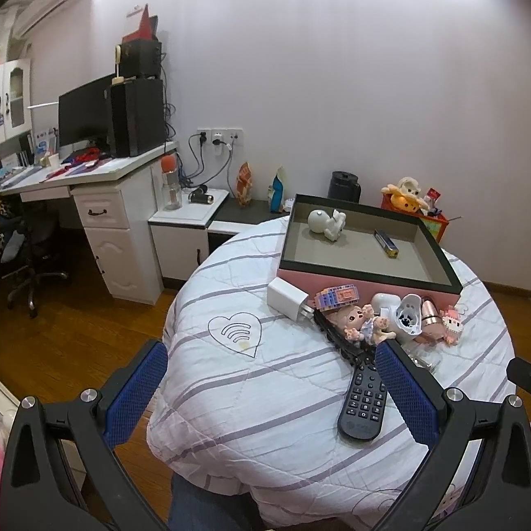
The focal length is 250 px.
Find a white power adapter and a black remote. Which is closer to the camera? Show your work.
White power adapter: pixel (285, 297), depth ≈ 30.7 cm
Black remote: pixel (362, 413), depth ≈ 20.5 cm
Compare the depths: 20.5 < 30.7
Answer: black remote
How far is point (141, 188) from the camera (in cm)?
96.6
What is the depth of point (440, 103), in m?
0.856
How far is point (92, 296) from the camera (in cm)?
124.4
